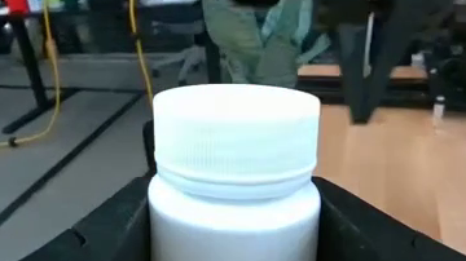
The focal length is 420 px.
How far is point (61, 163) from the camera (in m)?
2.187
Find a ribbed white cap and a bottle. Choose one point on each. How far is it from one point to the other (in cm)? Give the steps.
Ribbed white cap: at (234, 131), depth ≈ 8.3 cm
Bottle: at (232, 191), depth ≈ 8.6 cm
Offset in the image plane ≈ 1.2 cm
Depth offset = 8.6 - 8.3 = 0.3 cm
Distance = √(offset in the image plane² + depth offset²) = √(1.2² + 0.3²) = 1.2 cm
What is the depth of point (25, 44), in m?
2.724
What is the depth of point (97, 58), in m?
3.726
